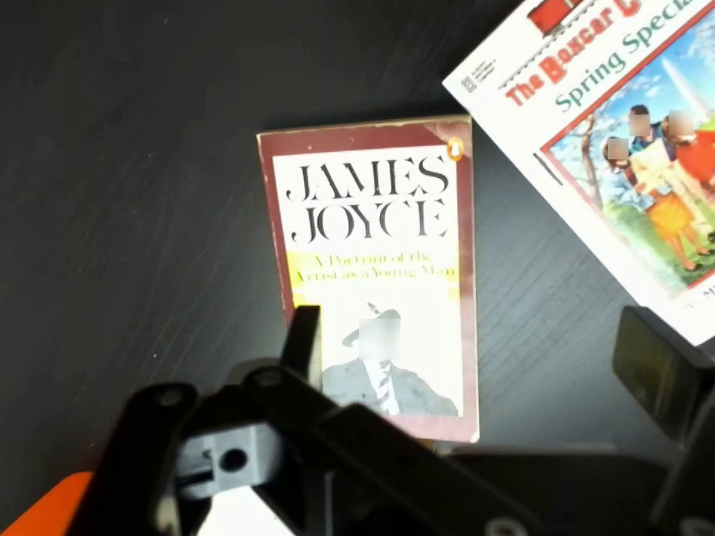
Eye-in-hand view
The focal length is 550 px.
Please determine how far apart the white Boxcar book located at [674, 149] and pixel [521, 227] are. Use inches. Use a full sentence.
The estimated distance from pixel [521, 227] to the white Boxcar book located at [674, 149] is 3.1 inches.
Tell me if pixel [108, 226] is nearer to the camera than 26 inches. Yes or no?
yes
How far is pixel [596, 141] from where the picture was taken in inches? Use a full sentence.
The depth at pixel [596, 141] is 10.2 inches.
